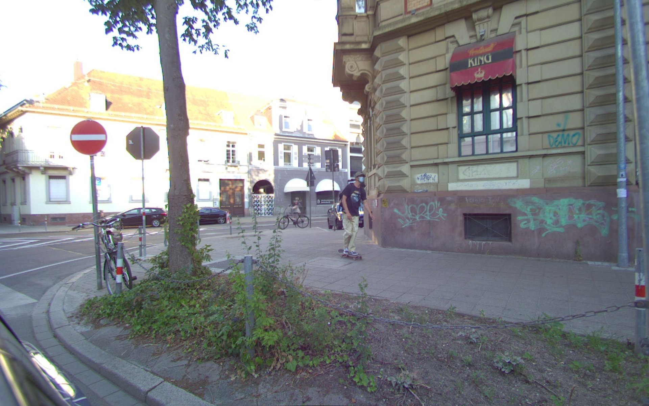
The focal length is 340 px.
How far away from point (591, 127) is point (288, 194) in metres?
32.7

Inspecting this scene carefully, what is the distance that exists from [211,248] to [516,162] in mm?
5990

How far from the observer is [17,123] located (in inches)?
1028

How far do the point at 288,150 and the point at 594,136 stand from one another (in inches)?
1354

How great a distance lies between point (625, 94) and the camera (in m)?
5.39

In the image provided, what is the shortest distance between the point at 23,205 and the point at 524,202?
32342 millimetres

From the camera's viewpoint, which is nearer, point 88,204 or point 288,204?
point 88,204

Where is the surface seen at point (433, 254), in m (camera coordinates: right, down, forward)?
(2.37, 1.05, 6.97)

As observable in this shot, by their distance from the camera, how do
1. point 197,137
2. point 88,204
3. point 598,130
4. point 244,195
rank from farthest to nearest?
point 244,195 > point 197,137 > point 88,204 > point 598,130

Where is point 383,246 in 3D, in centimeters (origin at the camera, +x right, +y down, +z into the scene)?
(155, 104, 818)

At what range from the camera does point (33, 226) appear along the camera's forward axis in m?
24.8

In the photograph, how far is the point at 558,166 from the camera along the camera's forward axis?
630cm

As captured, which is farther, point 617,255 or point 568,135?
point 568,135

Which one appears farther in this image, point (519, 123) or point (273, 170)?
point (273, 170)

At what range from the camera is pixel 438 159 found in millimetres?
7457

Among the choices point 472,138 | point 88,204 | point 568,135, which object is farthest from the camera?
point 88,204

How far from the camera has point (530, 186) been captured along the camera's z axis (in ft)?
21.1

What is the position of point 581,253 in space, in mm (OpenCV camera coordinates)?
(4603, 882, 5927)

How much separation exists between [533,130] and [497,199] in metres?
1.43

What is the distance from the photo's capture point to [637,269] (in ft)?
16.6

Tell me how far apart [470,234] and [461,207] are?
59 cm

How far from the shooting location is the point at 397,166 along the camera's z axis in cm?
790

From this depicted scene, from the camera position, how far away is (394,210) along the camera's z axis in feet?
26.1
